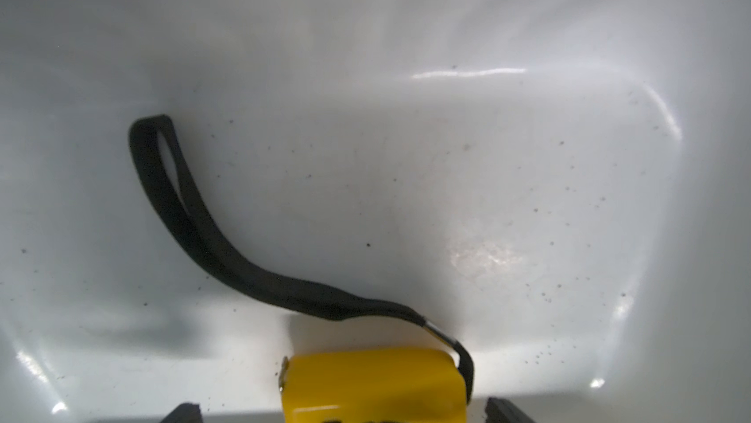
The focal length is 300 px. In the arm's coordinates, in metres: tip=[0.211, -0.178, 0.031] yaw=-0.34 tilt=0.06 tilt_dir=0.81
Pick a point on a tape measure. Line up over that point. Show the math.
Tape measure: at (373, 407)
Going straight down, the gripper lands at: (342, 405)
Gap right in the image ≈ 0.009 m
Gap up in the image ≈ 0.004 m
Image right, in the arm's axes = (cos(yaw), sin(yaw)) = (cos(-0.34), sin(-0.34)) = (0.943, -0.333)
Image up, in the arm's axes = (-sin(yaw), cos(yaw)) = (0.333, 0.943)
Move = gap right × image right + gap up × image up = 0.009 × (0.943, -0.333) + 0.004 × (0.333, 0.943) = (0.010, 0.001) m
New position = tip + move = (0.211, -0.178) + (0.010, 0.001) = (0.221, -0.177) m
Distance to move = √(0.010² + 0.001²) = 0.010 m
Lined up already (within 0.02 m)? 0.010 < 0.02, so yes
